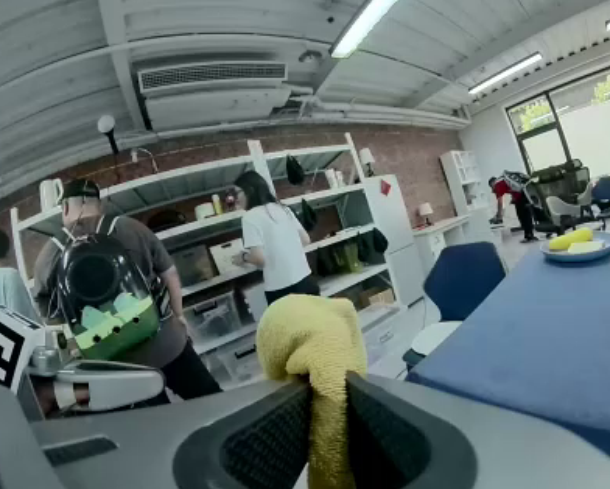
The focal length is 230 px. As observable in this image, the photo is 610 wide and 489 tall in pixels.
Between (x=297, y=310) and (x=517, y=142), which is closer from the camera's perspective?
(x=297, y=310)

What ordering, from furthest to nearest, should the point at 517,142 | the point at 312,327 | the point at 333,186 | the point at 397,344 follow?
1. the point at 517,142
2. the point at 333,186
3. the point at 397,344
4. the point at 312,327

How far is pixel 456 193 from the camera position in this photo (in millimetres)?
4012

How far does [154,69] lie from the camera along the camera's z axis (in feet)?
4.82

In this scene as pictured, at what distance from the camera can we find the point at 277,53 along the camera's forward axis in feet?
6.62

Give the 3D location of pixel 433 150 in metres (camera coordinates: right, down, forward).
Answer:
(2.511, -1.913, 4.104)

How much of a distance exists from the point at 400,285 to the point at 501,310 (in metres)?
2.12

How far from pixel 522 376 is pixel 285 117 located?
3.00 m

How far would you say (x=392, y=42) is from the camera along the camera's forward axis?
7.091 feet

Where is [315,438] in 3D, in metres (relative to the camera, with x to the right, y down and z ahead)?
(0.003, 0.085, 0.085)

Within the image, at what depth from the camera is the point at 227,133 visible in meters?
2.52

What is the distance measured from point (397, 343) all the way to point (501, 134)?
17.033ft

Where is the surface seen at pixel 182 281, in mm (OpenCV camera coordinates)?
(-879, 254, 1593)

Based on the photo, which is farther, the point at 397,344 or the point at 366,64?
the point at 366,64

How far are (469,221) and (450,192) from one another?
1058mm

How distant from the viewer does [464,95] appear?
143.11 inches

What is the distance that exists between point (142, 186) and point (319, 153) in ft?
5.12

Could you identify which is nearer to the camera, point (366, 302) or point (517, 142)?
point (366, 302)

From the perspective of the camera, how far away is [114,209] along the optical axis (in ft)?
5.88

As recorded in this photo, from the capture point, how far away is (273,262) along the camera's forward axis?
1369 mm

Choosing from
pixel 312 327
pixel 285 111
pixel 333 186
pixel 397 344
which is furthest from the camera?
pixel 285 111

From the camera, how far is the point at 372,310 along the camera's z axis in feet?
6.98

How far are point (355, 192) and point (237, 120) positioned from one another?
1528mm
